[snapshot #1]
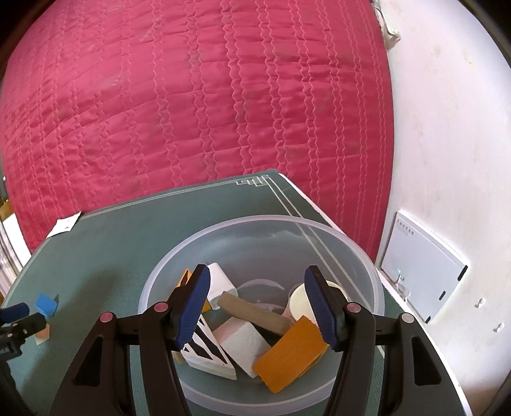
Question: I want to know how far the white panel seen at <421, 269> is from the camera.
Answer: 0.547 meters

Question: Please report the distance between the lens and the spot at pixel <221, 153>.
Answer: 0.505 meters

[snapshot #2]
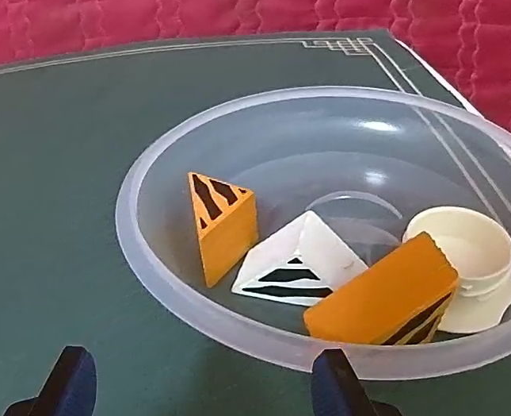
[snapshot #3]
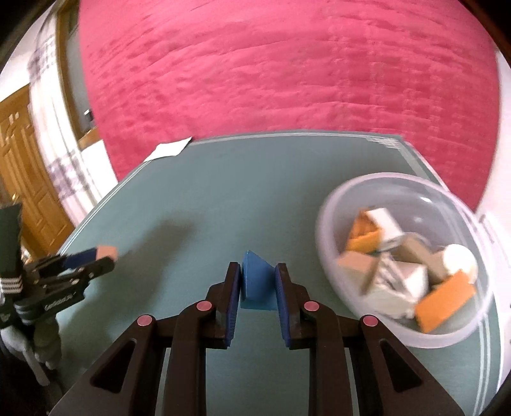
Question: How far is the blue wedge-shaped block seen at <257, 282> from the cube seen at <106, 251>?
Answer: 0.206 meters

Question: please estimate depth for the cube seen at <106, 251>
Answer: 0.192 meters

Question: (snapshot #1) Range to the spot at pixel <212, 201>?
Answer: 0.406 meters

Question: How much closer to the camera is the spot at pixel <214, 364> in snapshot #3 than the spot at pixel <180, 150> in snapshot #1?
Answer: 0.353 meters

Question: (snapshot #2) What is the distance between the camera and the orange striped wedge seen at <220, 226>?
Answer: 0.210 meters

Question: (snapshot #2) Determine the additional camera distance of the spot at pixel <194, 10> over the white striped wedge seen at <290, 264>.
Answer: 0.377 meters

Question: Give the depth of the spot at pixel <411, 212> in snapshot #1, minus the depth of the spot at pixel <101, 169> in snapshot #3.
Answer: -0.717 meters

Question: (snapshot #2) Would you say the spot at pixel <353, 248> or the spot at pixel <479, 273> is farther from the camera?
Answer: the spot at pixel <353, 248>

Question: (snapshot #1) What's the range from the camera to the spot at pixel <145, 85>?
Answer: 0.370 meters

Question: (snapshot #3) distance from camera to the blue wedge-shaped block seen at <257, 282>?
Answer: 0.108 meters

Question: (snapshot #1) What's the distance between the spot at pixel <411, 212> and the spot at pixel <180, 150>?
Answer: 0.843 meters

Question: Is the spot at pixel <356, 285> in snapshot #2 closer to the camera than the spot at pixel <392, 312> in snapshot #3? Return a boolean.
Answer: false

